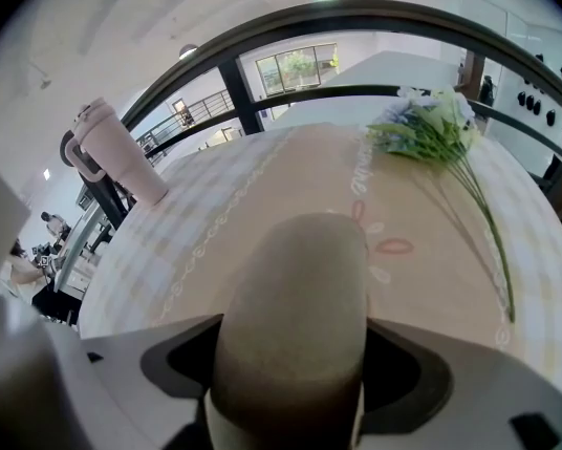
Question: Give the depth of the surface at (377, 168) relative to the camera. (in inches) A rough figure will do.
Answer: approx. 7 inches

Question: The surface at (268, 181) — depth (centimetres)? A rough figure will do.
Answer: approx. 23 centimetres

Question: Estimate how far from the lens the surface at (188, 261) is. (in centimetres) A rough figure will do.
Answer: approx. 18 centimetres

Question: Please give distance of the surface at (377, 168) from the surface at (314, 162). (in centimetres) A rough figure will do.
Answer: approx. 9 centimetres

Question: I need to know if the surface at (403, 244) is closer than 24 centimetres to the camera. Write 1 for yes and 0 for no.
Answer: 1

